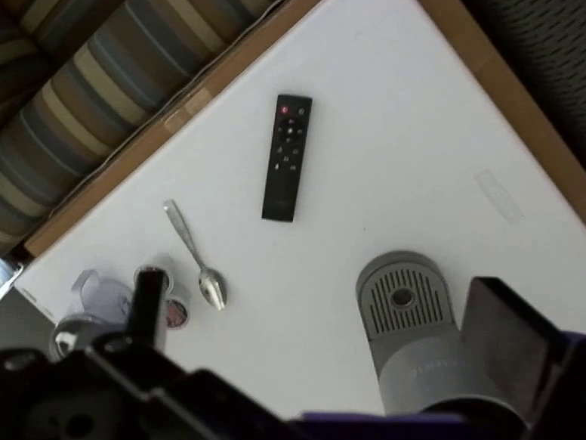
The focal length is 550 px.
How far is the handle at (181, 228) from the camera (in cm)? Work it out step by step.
Actual size: about 10.5 cm
Edge pixels: (166, 200), (202, 268)
Apparent size = sqrt((202 - 166)^2 + (268 - 200)^2) = 77 px
Depth = focal length * actual size / apparent size = 550 * 10.5 / 77 = 75.0 cm
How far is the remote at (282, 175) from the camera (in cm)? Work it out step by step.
Actual size: about 15.1 cm
Edge pixels: (276, 220), (295, 96)
Apparent size = sqrt((295 - 276)^2 + (220 - 96)^2) = 125 px
Depth = focal length * actual size / apparent size = 550 * 15.1 / 125 = 66.4 cm
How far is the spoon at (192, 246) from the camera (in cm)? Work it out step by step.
Actual size: about 16.5 cm
Edge pixels: (169, 199), (223, 308)
Apparent size = sqrt((223 - 169)^2 + (308 - 199)^2) = 122 px
Depth = focal length * actual size / apparent size = 550 * 16.5 / 122 = 74.4 cm
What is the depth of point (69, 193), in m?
0.785
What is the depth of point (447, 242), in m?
0.687
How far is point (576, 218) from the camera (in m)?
0.657
